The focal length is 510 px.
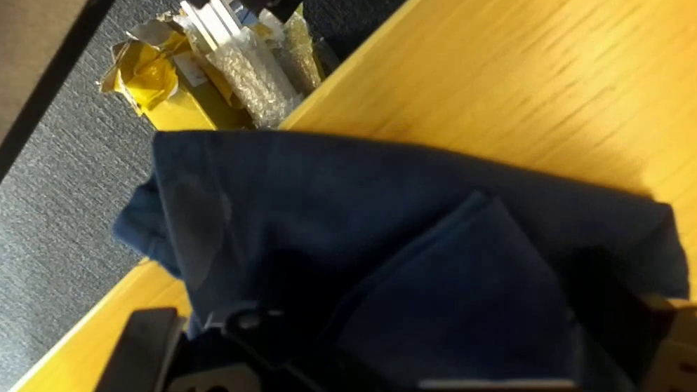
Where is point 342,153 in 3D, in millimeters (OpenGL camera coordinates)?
(-2, 13, -154)

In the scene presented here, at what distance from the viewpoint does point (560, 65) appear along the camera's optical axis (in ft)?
0.49

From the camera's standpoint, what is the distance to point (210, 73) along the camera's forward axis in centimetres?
60.8

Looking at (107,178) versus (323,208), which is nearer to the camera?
(323,208)

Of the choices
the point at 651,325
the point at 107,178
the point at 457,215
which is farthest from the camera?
the point at 107,178

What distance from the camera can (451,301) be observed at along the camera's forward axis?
0.492 ft

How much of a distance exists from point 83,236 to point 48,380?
97.6 centimetres

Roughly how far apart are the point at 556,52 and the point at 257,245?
0.337ft

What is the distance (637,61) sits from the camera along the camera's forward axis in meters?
0.15

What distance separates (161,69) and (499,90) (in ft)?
1.69

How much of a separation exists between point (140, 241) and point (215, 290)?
0.109 ft

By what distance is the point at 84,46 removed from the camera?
16.8cm

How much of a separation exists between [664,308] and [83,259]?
1175 millimetres

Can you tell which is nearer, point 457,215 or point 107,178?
point 457,215

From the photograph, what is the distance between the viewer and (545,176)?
15.5cm

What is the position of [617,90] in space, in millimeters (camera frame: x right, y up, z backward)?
(77, 30, -150)

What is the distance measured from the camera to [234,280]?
0.15 meters

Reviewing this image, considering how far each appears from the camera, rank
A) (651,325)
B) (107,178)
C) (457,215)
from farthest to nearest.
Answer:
(107,178)
(457,215)
(651,325)

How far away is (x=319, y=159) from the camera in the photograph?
0.15 metres

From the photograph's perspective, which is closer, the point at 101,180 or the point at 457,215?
the point at 457,215

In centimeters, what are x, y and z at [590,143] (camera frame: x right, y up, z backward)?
(7.2, 1.6, -15.5)

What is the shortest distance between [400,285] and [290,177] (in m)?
0.05

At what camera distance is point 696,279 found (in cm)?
16.7
